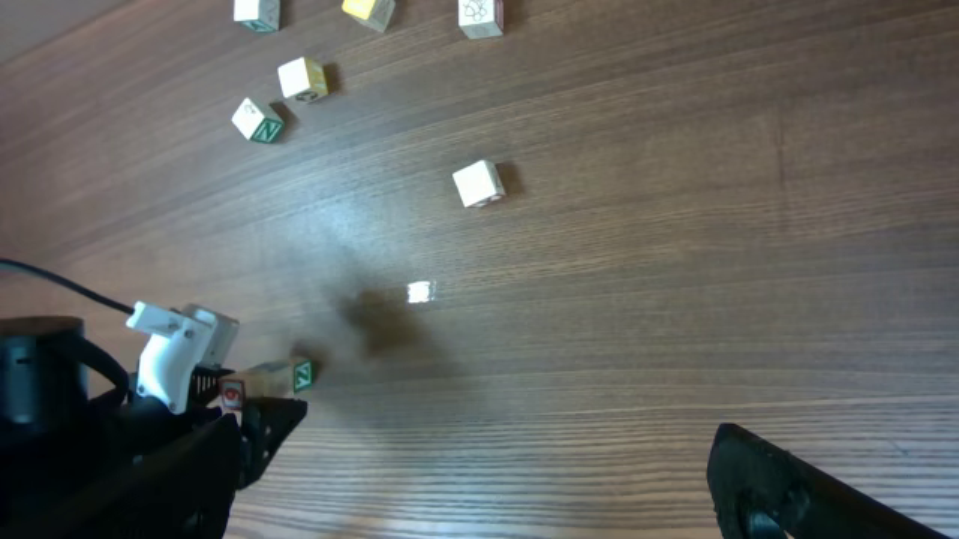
### How far is the cube near (x=477, y=178) in front of your fingers, counting only the gripper's forward direction in centimetres?
32.6 cm.

